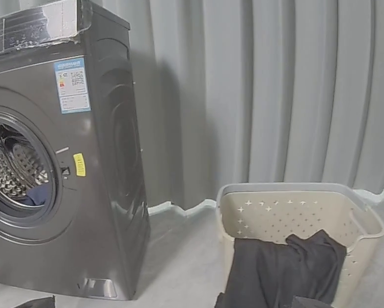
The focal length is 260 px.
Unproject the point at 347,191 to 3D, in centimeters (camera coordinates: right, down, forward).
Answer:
(43.7, 9.9, 65.5)

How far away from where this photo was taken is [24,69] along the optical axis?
47.0 cm

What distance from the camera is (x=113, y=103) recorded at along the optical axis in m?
0.633

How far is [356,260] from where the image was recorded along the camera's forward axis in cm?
48.8

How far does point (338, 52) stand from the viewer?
1.029 m

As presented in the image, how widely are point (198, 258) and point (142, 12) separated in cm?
99.1

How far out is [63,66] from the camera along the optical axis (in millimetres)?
472

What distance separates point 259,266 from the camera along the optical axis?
459 mm

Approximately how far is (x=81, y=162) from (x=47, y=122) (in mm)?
119

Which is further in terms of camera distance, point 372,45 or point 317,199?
point 372,45

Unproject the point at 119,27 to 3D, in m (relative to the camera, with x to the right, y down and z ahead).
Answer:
(-0.208, -0.375, 0.698)

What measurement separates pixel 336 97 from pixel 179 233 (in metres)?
0.943

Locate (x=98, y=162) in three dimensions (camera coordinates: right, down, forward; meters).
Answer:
(-0.208, 0.017, 0.545)

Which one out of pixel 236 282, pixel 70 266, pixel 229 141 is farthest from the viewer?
pixel 229 141

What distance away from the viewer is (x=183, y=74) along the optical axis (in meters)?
1.002

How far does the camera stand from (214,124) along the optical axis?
3.730ft

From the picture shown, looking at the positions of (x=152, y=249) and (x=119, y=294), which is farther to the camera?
(x=152, y=249)

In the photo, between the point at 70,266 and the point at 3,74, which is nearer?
the point at 3,74

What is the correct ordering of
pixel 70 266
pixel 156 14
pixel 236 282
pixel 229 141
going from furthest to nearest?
1. pixel 229 141
2. pixel 156 14
3. pixel 70 266
4. pixel 236 282

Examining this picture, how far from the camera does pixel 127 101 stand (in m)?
0.767

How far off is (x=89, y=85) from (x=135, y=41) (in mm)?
572

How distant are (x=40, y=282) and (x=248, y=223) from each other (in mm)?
704

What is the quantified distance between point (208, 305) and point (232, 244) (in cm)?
36.3
